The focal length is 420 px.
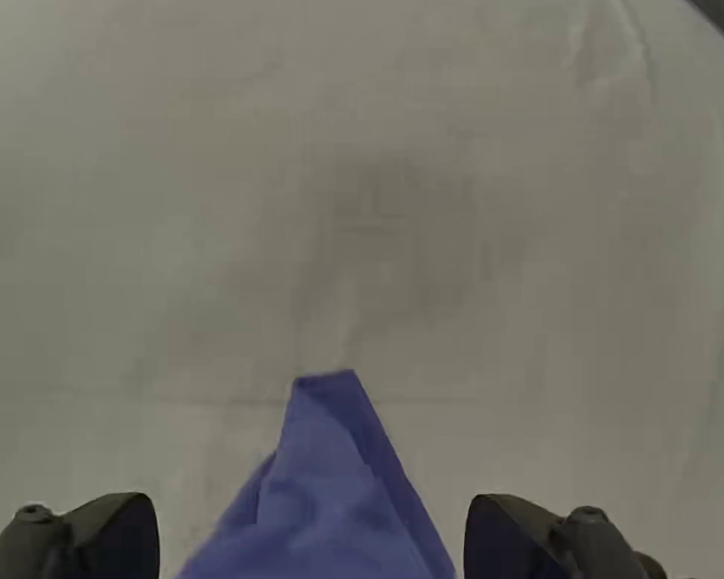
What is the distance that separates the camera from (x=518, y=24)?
35.8 cm

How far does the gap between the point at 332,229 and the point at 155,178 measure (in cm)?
11.6

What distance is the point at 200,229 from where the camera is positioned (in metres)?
0.22

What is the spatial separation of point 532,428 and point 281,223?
16.6 centimetres

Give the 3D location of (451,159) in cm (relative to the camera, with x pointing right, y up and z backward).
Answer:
(5.7, 8.2, -25.8)

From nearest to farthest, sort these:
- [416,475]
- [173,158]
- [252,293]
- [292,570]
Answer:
[292,570] < [416,475] < [252,293] < [173,158]

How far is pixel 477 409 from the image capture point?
0.619ft

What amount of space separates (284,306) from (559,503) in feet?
0.54

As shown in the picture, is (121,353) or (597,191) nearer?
(121,353)

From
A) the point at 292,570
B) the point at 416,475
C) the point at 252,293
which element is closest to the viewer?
the point at 292,570

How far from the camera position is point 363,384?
190 millimetres

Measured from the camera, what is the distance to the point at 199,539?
5.93 inches

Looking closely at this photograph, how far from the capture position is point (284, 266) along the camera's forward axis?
213 mm

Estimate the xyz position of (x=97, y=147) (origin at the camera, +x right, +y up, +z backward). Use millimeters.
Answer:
(-178, 101, -243)

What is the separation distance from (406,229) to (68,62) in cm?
34.8

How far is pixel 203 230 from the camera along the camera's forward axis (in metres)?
0.22

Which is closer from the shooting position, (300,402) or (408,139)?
(300,402)

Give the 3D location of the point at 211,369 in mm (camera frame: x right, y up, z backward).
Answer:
(-70, -37, -185)

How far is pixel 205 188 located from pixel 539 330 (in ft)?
0.66

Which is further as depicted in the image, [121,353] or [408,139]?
[408,139]

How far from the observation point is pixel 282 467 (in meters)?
0.17

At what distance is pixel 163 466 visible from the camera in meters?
0.16

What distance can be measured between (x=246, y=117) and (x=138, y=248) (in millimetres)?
115
